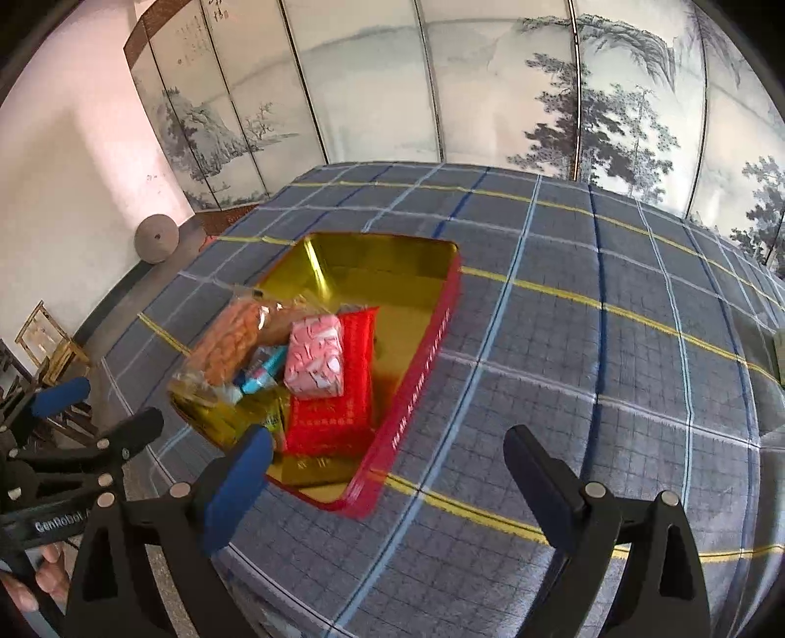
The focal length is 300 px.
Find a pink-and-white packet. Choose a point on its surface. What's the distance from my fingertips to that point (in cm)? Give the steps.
Where the fingertips would meet: at (388, 422), depth ≈ 12.9 cm
Pink-and-white packet: at (314, 363), depth ≈ 16.5 cm
Ahead = object depth - fingertip depth = 16.5 - 12.9 = 3.6 cm
Right of the fingertips ≈ -4.1 cm
Down from the fingertips ≈ -2.3 cm
Total distance = √(ahead² + right² + down²) = √(3.6² + (-4.1)² + (-2.3)²) = 5.9 cm
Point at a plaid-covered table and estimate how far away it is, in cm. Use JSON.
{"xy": [614, 373], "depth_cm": 19.6}
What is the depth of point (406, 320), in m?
0.275
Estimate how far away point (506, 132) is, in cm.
76.7
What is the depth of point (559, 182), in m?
0.439
